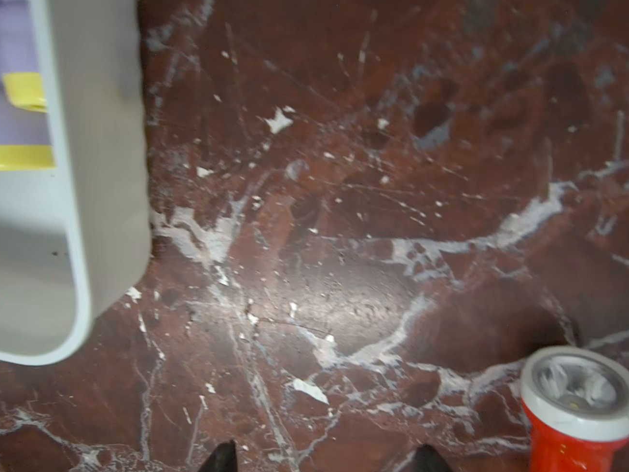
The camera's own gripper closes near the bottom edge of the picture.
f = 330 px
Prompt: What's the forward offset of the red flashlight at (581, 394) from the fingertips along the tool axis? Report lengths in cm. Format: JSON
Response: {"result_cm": 5.6}

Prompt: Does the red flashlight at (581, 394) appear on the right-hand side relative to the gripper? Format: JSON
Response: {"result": true}

